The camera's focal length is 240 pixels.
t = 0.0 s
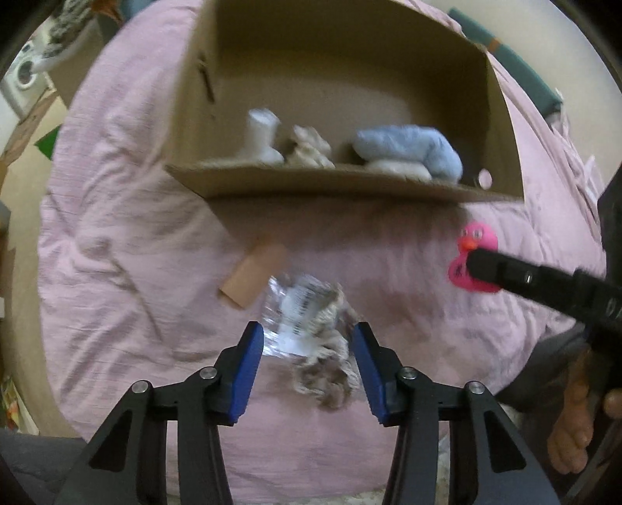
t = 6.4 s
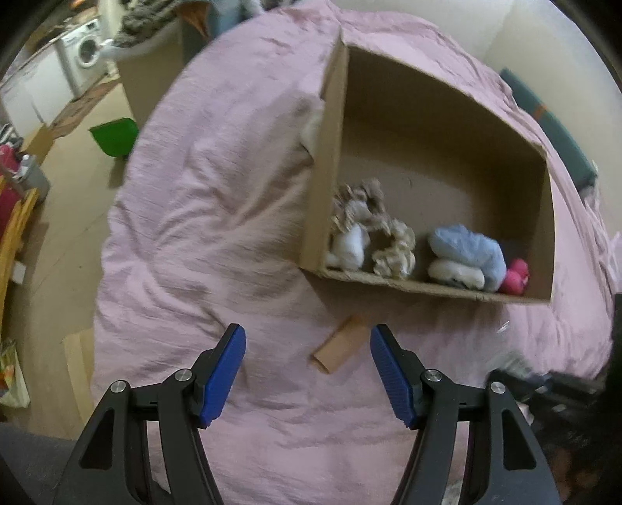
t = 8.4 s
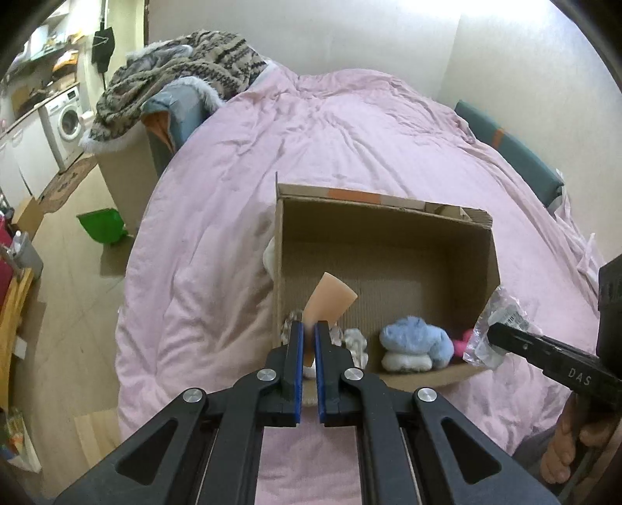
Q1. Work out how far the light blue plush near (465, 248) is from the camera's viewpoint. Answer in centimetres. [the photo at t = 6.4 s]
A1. 20.0

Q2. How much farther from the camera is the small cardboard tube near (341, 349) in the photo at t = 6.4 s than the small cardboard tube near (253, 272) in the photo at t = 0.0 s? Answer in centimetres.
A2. 2.7

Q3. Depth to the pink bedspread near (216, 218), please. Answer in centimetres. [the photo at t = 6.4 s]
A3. 22.5

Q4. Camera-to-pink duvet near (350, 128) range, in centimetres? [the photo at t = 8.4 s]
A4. 77.6

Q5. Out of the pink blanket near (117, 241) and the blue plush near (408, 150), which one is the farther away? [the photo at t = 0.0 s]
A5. blue plush

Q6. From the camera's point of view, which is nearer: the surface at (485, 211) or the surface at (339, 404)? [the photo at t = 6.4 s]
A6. surface at (339, 404)

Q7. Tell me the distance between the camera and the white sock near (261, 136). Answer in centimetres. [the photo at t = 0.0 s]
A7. 13.6

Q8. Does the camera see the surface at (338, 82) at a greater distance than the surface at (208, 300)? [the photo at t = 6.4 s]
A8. No.

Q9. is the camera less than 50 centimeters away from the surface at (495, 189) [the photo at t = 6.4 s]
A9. Yes.

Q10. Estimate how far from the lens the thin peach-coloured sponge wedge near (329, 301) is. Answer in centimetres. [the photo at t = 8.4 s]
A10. 13.7

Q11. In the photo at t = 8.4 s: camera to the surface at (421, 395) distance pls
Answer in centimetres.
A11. 6.5

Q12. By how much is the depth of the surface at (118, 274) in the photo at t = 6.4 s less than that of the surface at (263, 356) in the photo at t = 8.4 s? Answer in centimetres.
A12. 7.2

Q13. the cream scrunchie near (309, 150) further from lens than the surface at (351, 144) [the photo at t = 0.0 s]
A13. No.

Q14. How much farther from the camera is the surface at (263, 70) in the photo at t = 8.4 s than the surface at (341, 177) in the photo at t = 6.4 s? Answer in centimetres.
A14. 50.1

